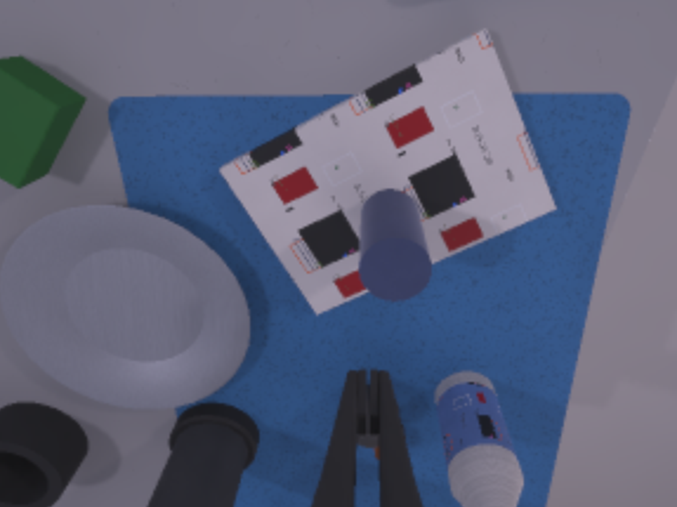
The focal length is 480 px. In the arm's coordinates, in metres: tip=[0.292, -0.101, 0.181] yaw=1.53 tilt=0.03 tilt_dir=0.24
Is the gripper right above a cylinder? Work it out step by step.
Cylinder: at (392, 246)
Going straight down, the gripper lands at: (367, 154)
Gap right in the image ~ 0.016 m
Gap up in the image ~ -0.034 m
Image right, in the arm's axes = (cos(yaw), sin(yaw)) = (cos(1.53), sin(1.53)) = (0.041, 0.999)
Image up, in the arm's axes = (-sin(yaw), cos(yaw)) = (-0.999, 0.041)
Move = gap right * image right + gap up * image up = 0.016 * (0.041, 0.999) + (-0.034) * (-0.999, 0.041) = (0.035, 0.015) m
Goal = tip + move = (0.292, -0.101) + (0.035, 0.015) = (0.327, -0.086) m
Length of the move = sqrt(0.035**2 + 0.015**2) = 0.038 m
Lined up (within 0.02 m)? 0.038 >= 0.02, so no
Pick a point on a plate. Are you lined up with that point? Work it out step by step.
Plate: at (123, 307)
Going straight down, the gripper lands at: (367, 154)
Gap right in the image ~ -0.224 m
Gap up in the image ~ -0.150 m
Image right, in the arm's axes = (cos(yaw), sin(yaw)) = (cos(1.53), sin(1.53)) = (0.041, 0.999)
Image up, in the arm's axes = (-sin(yaw), cos(yaw)) = (-0.999, 0.041)
Move = gap right * image right + gap up * image up = -0.224 * (0.041, 0.999) + (-0.150) * (-0.999, 0.041) = (0.141, -0.230) m
Goal = tip + move = (0.292, -0.101) + (0.141, -0.230) = (0.433, -0.331) m
Length of the move = sqrt(0.141**2 + (-0.230)**2) = 0.270 m
Lined up (within 0.02 m)? 0.270 >= 0.02, so no
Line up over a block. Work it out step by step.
Block: at (17, 121)
Going straight down, the gripper lands at: (367, 154)
Gap right in the image ~ -0.247 m
Gap up in the image ~ 0.030 m
Image right, in the arm's axes = (cos(yaw), sin(yaw)) = (cos(1.53), sin(1.53)) = (0.041, 0.999)
Image up, in the arm's axes = (-sin(yaw), cos(yaw)) = (-0.999, 0.041)
Move = gap right * image right + gap up * image up = -0.247 * (0.041, 0.999) + 0.030 * (-0.999, 0.041) = (-0.040, -0.246) m
Goal = tip + move = (0.292, -0.101) + (-0.040, -0.246) = (0.252, -0.347) m
Length of the move = sqrt((-0.040)**2 + (-0.246)**2) = 0.249 m
Lined up before the move (within 0.02 m)? 0.249 >= 0.02, so no
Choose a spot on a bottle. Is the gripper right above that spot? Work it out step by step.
Bottle: at (480, 458)
Going straight down, the gripper lands at: (367, 154)
Gap right in the image ~ 0.092 m
Gap up in the image ~ -0.229 m
Image right, in the arm's axes = (cos(yaw), sin(yaw)) = (cos(1.53), sin(1.53)) = (0.041, 0.999)
Image up, in the arm's axes = (-sin(yaw), cos(yaw)) = (-0.999, 0.041)
Move = gap right * image right + gap up * image up = 0.092 * (0.041, 0.999) + (-0.229) * (-0.999, 0.041) = (0.233, 0.083) m
Goal = tip + move = (0.292, -0.101) + (0.233, 0.083) = (0.525, -0.018) m
Length of the move = sqrt(0.233**2 + 0.083**2) = 0.247 m
Lined up (within 0.02 m)? 0.247 >= 0.02, so no
